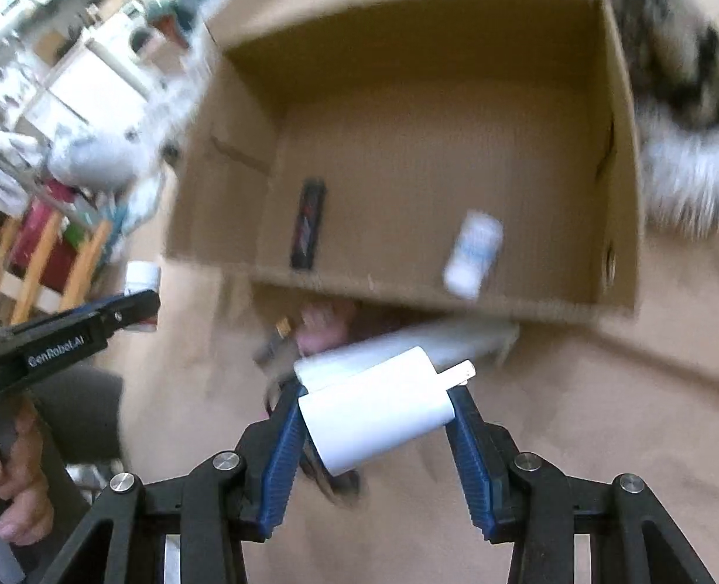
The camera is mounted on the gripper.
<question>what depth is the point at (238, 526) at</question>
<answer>About 6.2 centimeters.</answer>
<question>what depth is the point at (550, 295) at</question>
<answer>About 20.9 centimeters.</answer>
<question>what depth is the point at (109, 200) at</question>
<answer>About 168.6 centimeters.</answer>
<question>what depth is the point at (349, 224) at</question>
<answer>About 28.6 centimeters.</answer>
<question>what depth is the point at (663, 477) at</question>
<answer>About 13.6 centimeters.</answer>
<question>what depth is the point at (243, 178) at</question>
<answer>About 29.2 centimeters.</answer>
